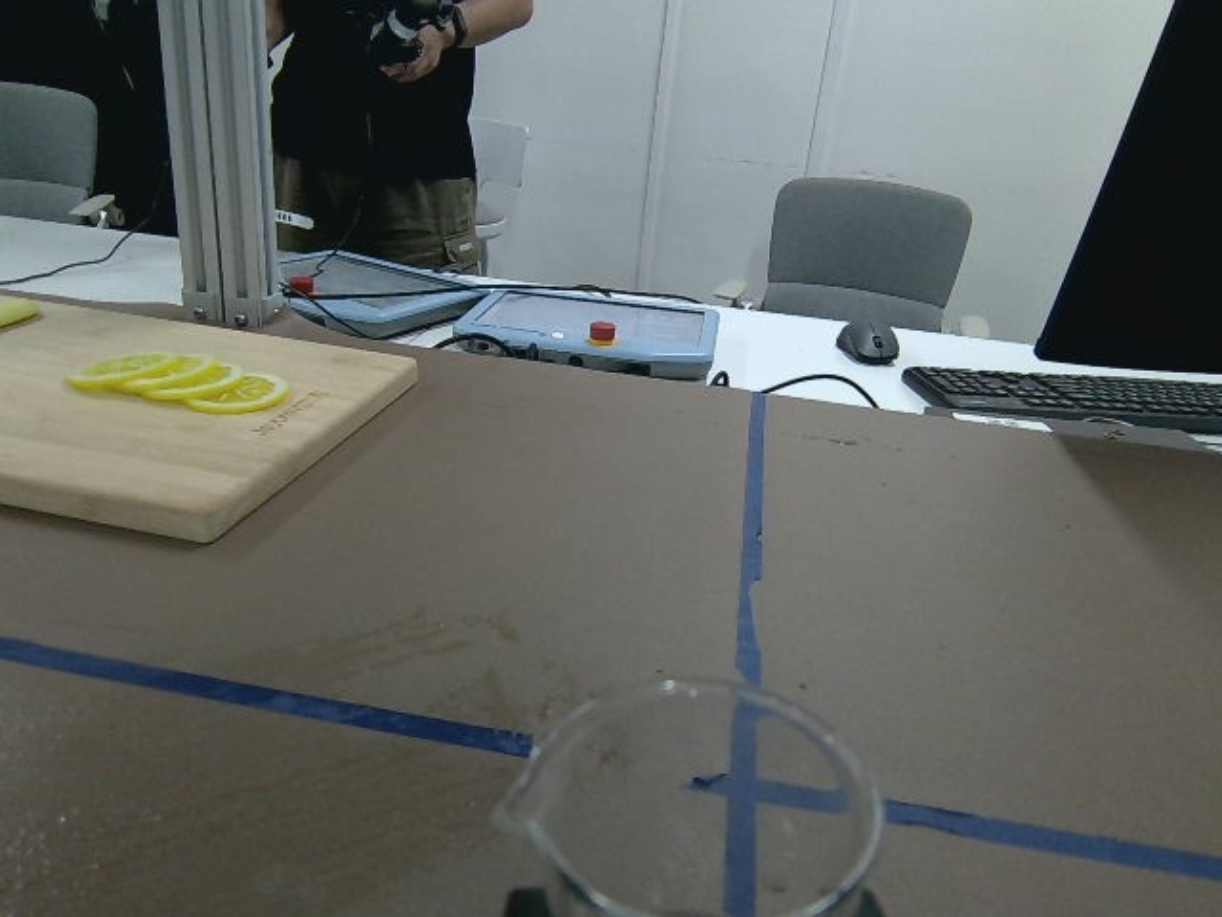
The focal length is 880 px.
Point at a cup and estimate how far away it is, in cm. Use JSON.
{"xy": [680, 797], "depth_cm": 20.1}
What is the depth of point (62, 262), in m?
1.203
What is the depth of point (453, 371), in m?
0.628
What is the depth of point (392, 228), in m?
1.620
